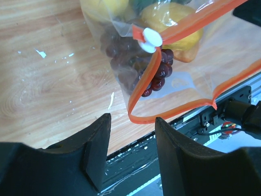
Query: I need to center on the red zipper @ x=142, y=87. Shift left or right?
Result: It's right for the red zipper @ x=142, y=87.
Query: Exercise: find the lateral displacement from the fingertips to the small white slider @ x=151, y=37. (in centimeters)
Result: Maybe 1.3 centimeters right.
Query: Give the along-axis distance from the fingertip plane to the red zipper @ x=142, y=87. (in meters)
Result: 0.030 meters or so.
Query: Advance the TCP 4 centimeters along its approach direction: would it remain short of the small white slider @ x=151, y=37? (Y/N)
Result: N
